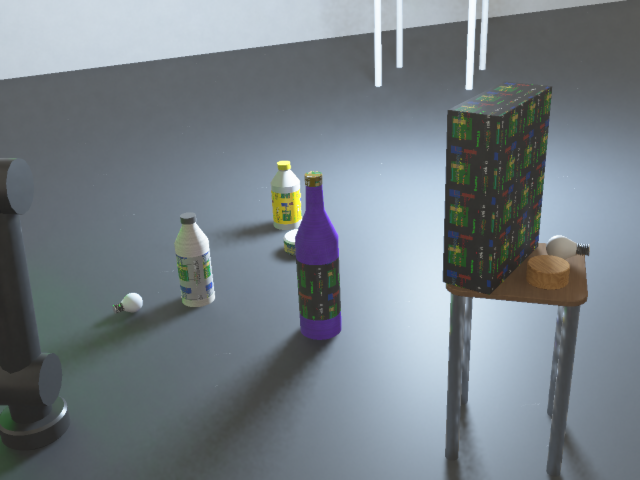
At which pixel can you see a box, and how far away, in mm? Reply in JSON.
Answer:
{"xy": [494, 183], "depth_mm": 834}

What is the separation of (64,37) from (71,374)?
2792 millimetres

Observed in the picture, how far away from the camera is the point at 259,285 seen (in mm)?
1523

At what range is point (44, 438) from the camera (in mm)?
1082

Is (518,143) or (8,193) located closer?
(518,143)

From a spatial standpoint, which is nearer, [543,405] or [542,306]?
[543,405]

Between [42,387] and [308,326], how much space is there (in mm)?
463

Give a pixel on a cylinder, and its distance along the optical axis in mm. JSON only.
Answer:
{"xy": [547, 272], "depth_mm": 890}

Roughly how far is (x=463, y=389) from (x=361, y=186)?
978 mm

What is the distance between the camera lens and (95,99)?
3.102 metres

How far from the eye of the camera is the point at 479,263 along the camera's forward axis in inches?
34.83

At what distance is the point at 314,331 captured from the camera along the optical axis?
51.91 inches

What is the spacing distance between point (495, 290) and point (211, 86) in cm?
253.6

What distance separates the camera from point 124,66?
373.3cm

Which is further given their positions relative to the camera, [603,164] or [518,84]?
[603,164]

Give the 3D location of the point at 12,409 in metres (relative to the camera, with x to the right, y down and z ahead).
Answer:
(-0.450, 0.248, 1.079)

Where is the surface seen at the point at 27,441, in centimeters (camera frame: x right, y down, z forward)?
(-42.6, 29.4, 107.4)

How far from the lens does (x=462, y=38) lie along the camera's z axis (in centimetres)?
403.7

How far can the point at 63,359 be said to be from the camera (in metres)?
1.302
